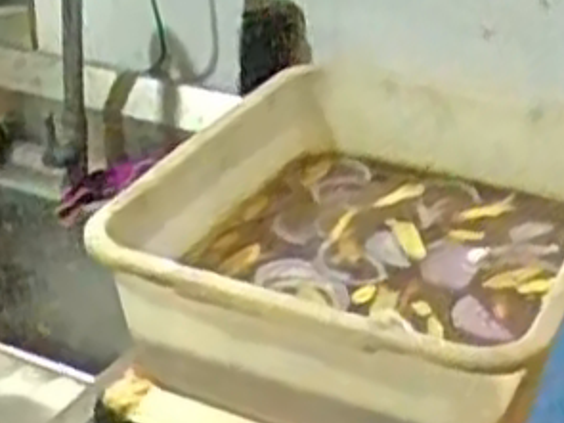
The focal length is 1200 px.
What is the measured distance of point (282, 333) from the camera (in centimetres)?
83.1

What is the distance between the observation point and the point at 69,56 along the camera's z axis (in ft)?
4.529

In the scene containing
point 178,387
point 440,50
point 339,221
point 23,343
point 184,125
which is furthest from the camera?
point 23,343

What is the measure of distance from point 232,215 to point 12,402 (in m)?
0.495

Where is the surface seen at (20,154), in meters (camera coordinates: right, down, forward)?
(-0.341, -0.075, 1.545)

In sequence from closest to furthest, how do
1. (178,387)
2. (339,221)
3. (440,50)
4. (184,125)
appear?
(178,387), (339,221), (440,50), (184,125)

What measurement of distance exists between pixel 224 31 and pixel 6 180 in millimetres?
353

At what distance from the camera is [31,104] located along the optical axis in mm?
1549

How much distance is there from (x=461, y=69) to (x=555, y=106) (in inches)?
5.07

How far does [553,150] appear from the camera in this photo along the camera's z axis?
1.185 metres

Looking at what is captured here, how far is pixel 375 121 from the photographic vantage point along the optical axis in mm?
1265

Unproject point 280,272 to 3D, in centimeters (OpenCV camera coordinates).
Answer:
(-0.2, 5.4, 107.0)

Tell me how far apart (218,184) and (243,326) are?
1.058 ft

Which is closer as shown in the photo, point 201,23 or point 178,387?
point 178,387

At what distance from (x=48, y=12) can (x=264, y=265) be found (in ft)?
1.991

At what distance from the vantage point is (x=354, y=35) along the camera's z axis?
4.220 ft

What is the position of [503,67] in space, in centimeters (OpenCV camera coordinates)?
(22.1, -14.3, 121.8)

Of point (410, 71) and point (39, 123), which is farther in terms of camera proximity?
point (39, 123)

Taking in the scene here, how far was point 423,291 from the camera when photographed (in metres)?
1.037

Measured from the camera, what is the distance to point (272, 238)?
3.697 ft

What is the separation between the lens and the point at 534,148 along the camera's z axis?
1.189 m

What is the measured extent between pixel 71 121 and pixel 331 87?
0.323m

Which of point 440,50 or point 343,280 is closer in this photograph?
point 343,280
